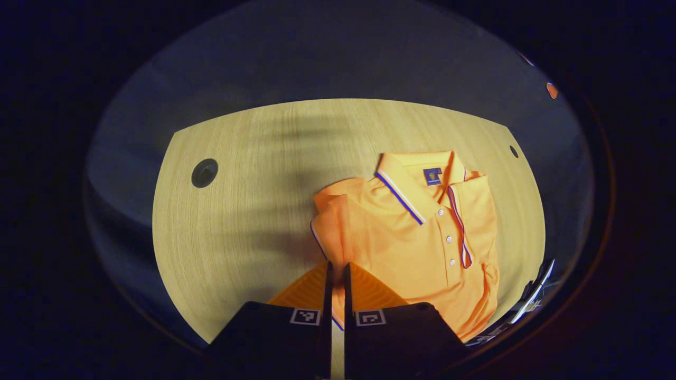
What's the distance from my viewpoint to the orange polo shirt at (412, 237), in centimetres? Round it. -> about 21 centimetres
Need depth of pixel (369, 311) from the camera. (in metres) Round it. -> about 0.07 metres
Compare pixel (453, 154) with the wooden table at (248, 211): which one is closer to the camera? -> the wooden table at (248, 211)
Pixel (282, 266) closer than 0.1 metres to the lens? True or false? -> false
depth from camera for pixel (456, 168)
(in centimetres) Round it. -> about 25 centimetres
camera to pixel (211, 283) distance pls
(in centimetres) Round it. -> about 16 centimetres
